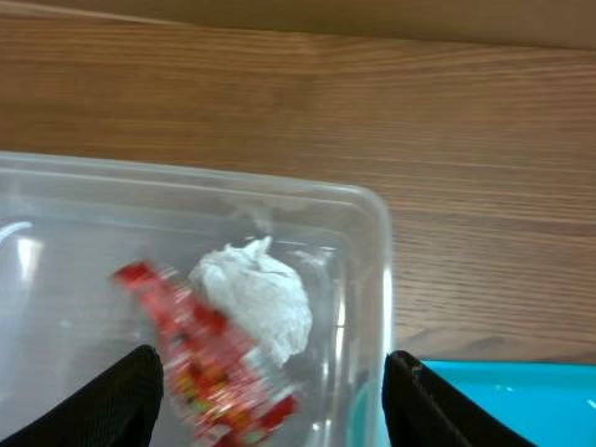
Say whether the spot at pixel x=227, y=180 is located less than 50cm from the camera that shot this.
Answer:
yep
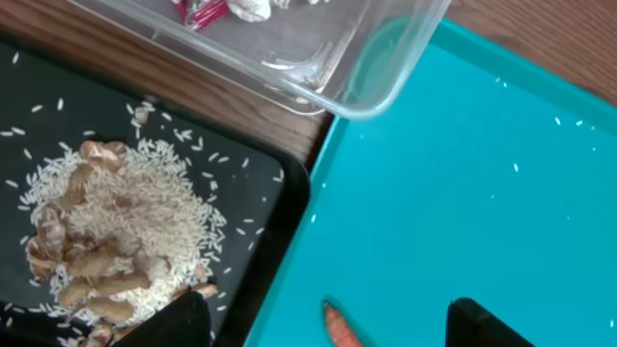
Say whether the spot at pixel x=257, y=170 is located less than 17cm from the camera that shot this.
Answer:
nope
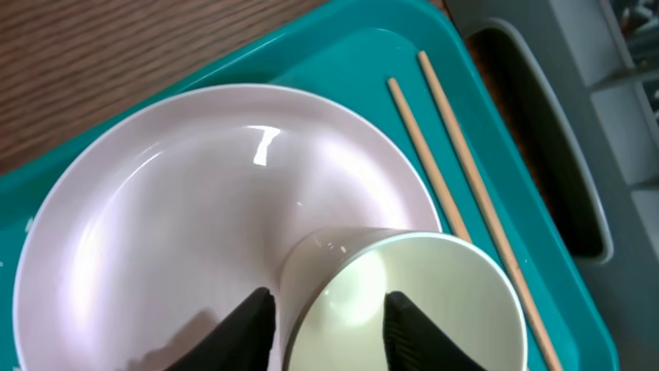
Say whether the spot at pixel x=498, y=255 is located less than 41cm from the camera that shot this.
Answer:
yep
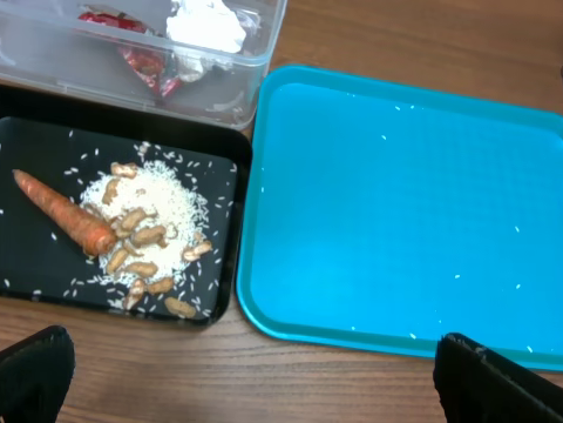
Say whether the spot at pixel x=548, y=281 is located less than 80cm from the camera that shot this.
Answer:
yep
